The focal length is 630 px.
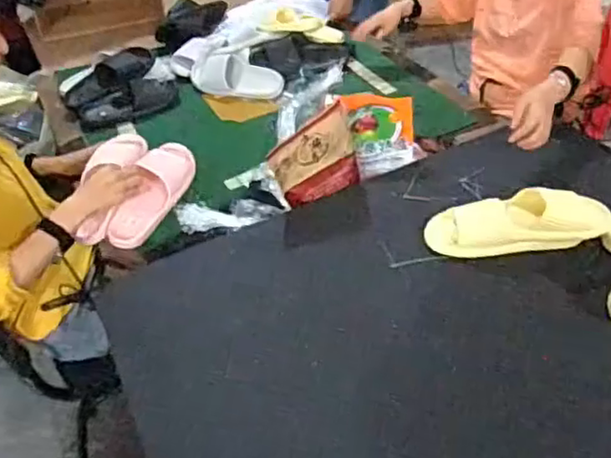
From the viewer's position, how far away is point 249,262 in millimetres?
1148

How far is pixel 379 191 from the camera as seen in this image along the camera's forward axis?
1.221m

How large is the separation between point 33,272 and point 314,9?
4.468ft

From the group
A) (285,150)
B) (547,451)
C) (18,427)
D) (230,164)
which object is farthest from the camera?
(18,427)

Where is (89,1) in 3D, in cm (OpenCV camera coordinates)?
(-78.2, -82.4, 222.4)

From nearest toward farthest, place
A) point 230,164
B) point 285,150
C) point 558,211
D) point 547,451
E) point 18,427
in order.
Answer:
1. point 547,451
2. point 558,211
3. point 285,150
4. point 230,164
5. point 18,427

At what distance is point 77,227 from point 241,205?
28.8cm

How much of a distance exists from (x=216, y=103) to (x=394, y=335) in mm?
975

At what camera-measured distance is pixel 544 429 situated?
796 millimetres

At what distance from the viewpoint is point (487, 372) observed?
34.06 inches

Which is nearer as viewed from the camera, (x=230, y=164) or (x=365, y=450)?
(x=365, y=450)

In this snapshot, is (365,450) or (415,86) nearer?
(365,450)

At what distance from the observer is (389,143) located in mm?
1247

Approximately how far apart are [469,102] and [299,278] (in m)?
0.876

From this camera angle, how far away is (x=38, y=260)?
1076 mm

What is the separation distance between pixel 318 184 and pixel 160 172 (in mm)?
298

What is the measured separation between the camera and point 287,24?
181.5cm

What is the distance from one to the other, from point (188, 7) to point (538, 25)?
3.220ft

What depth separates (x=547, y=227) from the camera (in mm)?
994

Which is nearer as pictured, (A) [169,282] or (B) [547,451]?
(B) [547,451]

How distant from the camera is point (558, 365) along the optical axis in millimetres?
859

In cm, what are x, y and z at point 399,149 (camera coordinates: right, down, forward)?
(18.8, -16.2, 125.6)

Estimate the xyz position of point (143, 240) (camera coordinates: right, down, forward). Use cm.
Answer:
(-30.0, 1.7, 119.2)
